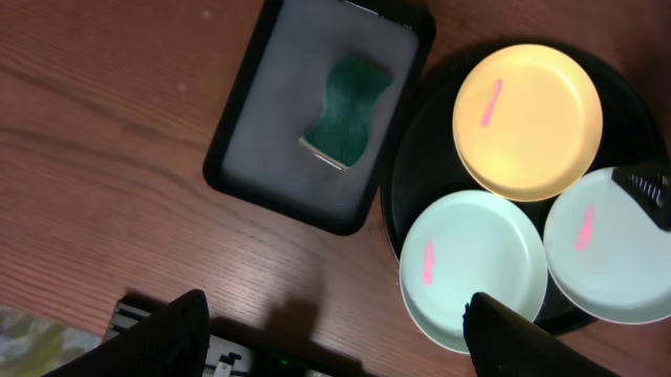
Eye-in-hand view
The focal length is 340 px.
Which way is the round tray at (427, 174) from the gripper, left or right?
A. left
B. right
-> B
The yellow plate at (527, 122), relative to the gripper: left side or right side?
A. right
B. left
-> A
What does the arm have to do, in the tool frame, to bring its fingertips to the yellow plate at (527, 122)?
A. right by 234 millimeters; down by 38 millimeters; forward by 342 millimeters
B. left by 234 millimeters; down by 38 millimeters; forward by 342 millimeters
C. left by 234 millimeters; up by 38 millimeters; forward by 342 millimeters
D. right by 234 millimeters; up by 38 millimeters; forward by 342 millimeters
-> A
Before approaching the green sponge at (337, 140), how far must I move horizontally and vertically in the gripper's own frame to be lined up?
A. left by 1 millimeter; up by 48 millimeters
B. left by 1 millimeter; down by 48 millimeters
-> B
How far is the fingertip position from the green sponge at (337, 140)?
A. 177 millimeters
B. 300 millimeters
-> B
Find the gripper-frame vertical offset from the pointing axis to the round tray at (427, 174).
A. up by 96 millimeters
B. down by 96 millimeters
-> B
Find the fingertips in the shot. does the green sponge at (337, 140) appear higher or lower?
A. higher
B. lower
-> A
